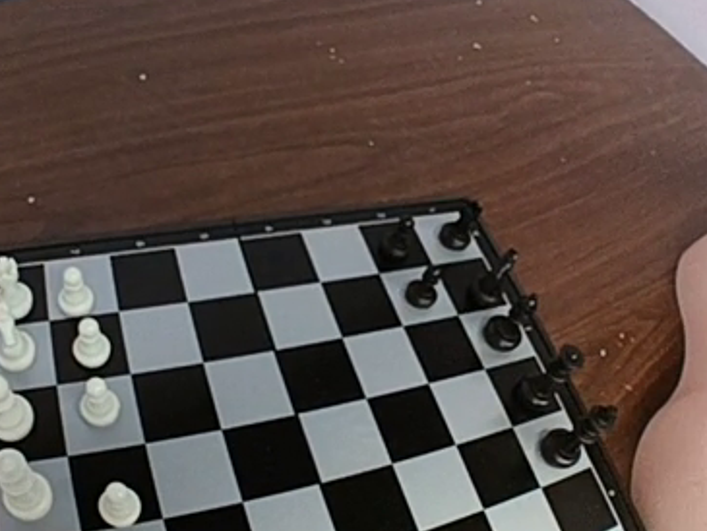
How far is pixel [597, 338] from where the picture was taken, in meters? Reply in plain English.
Measured from the camera, pixel [597, 338] is 0.360 m away.
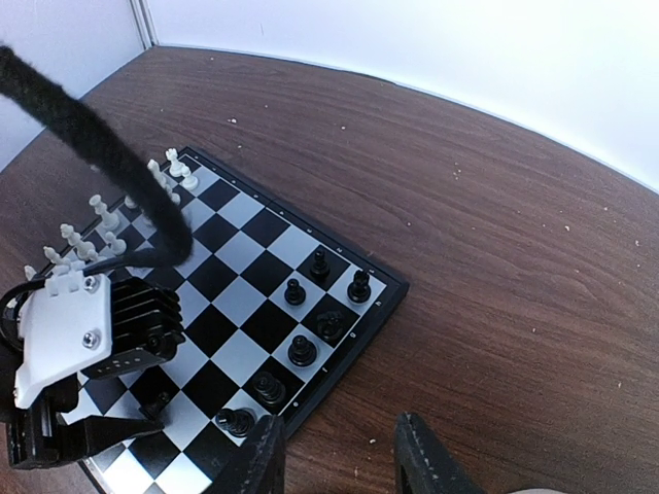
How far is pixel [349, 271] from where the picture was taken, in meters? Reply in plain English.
Measured from the camera, pixel [349, 271] is 0.273 m away.
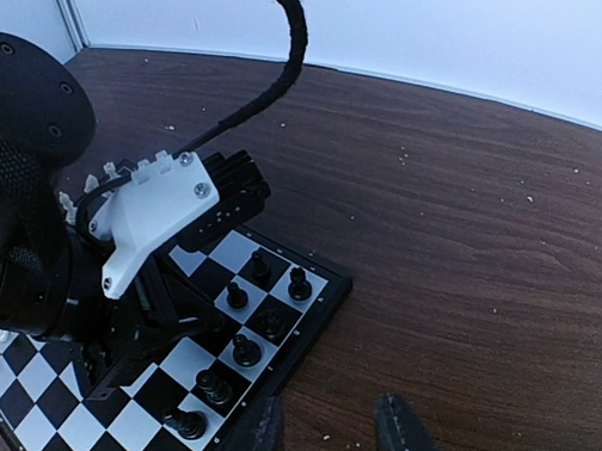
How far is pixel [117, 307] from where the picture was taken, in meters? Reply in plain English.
Measured from the camera, pixel [117, 307] is 0.180 m away.
